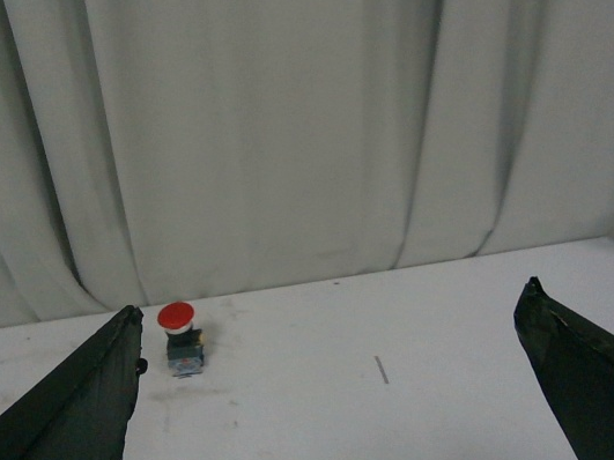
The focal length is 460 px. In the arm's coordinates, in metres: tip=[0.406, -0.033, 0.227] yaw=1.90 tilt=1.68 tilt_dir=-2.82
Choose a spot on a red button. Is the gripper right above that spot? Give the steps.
Red button: pixel (176, 314)
Where the gripper would land: below the picture
Error right in the picture ≈ -0.134 m
Error up in the picture ≈ 0.303 m
Picture right, in the arm's axes = (cos(yaw), sin(yaw)) = (cos(1.90), sin(1.90)) = (-0.323, 0.946)
Picture up, in the arm's axes = (-sin(yaw), cos(yaw)) = (-0.946, -0.323)
Move = error right × picture right + error up × picture up = -0.134 × (-0.323, 0.946) + 0.303 × (-0.946, -0.323) = (-0.243, -0.225) m
Goal = tip + move = (0.406, -0.033) + (-0.243, -0.225) = (0.163, -0.258) m
Length of the move = √((-0.243)² + (-0.225)²) = 0.331 m
Lined up (within 0.02 m)? 0.331 ≥ 0.02, so no
